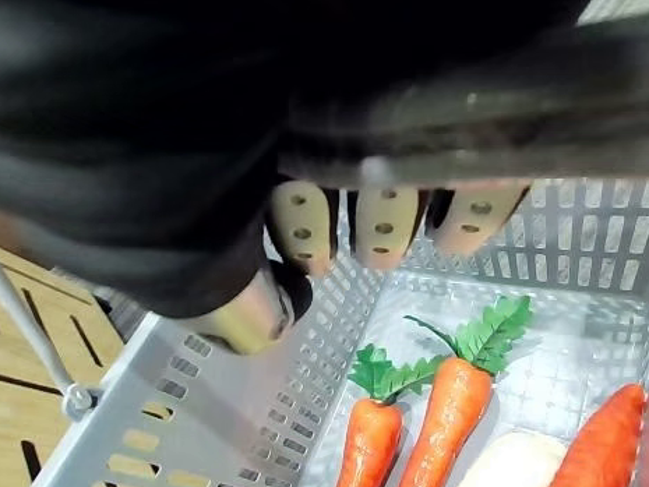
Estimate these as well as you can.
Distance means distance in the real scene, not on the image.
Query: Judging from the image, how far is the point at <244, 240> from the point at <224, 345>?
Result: 4.5 centimetres
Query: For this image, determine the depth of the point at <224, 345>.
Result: 10.8 centimetres
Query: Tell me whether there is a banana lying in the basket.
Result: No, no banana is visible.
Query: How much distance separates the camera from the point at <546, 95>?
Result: 5.2 centimetres
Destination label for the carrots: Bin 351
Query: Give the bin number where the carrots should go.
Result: The carrots should go in bin 351.
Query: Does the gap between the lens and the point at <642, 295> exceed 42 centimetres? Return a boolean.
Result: false
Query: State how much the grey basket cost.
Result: I can't tell the basket's price from the photo.
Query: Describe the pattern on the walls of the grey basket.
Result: The basket's walls are covered with rows of rounded rectangular holes.
